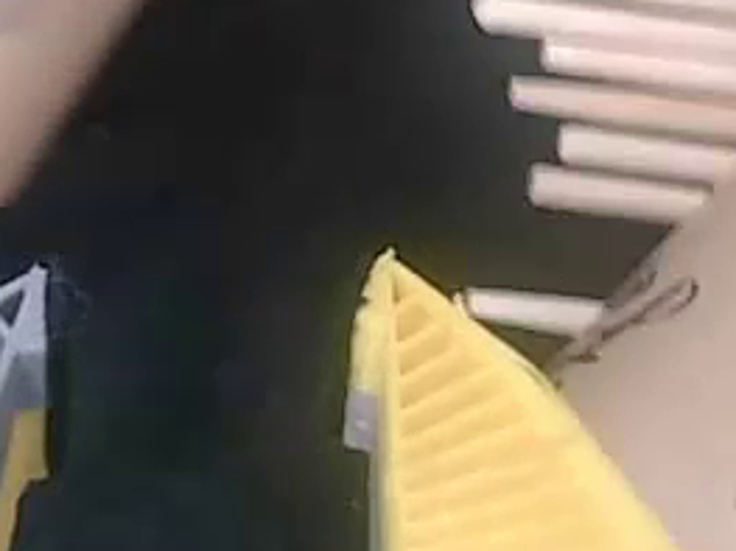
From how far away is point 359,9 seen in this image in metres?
0.20

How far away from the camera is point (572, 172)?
200mm

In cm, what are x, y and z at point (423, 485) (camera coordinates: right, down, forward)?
(0.4, 1.6, 10.5)

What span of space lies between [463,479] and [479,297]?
96mm

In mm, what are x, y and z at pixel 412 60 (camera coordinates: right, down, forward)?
(7, -33, 196)

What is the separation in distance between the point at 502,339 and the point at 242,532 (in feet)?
0.16

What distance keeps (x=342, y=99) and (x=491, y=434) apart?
0.310 feet

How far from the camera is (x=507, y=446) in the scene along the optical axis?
109mm

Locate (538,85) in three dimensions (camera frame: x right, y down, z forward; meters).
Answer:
(0.026, -0.029, 0.198)

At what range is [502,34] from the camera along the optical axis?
197 mm

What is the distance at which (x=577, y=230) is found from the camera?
201mm

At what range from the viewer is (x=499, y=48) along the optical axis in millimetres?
197

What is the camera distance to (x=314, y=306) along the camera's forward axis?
0.649 feet

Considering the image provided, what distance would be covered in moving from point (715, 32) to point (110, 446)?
11.1 centimetres

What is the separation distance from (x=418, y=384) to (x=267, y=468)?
0.09 metres

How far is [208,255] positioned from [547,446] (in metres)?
0.10

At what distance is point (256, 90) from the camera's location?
19.4 cm

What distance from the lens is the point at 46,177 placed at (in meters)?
0.19
